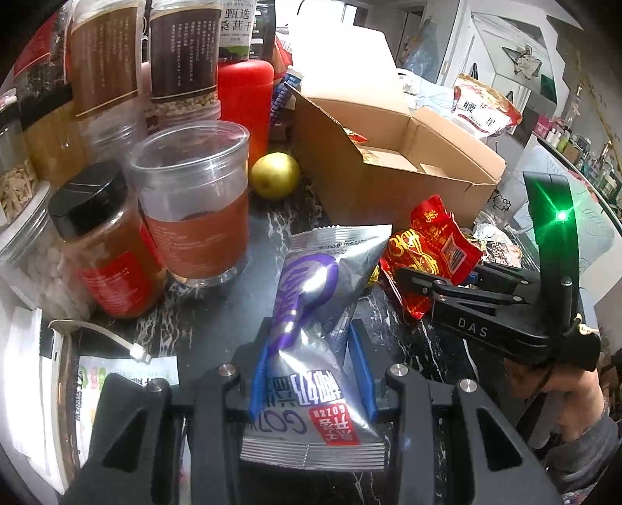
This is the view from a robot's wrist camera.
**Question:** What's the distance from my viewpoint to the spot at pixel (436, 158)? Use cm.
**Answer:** Estimated at 34.8 cm.

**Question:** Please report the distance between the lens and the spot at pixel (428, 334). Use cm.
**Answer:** It's roughly 18.6 cm from the lens.

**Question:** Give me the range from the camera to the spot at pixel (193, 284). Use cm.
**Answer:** The camera is 17.7 cm from the spot at pixel (193, 284).

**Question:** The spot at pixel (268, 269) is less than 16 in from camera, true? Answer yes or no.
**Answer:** Yes.

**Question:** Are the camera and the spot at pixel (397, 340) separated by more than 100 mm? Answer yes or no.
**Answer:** Yes.

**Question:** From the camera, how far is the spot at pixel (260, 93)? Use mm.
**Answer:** Maybe 198 mm.

